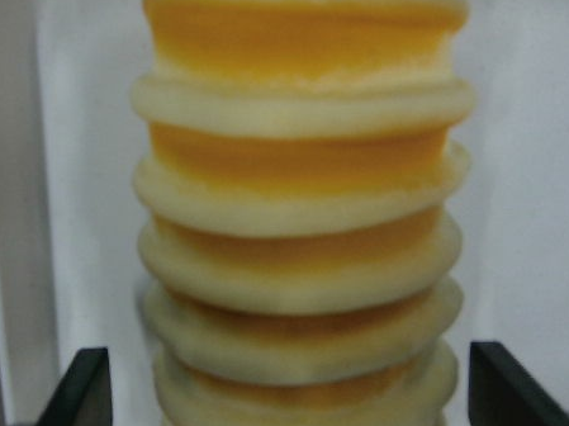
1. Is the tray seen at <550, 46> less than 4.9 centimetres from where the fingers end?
Nope
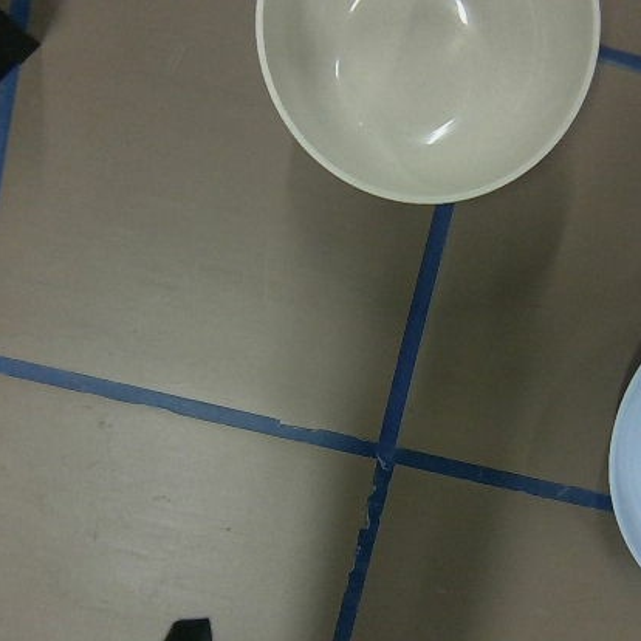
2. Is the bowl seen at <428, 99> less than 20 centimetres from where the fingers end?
Nope
